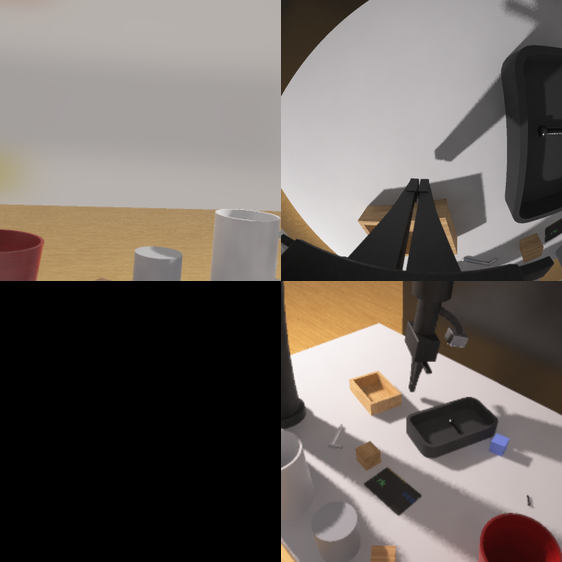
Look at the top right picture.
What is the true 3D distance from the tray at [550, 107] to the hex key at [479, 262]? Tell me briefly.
That's roughly 25.3 cm.

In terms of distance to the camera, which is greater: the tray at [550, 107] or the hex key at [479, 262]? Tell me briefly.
I think the hex key.

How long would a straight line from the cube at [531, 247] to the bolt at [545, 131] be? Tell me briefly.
Close to 17.6 cm.

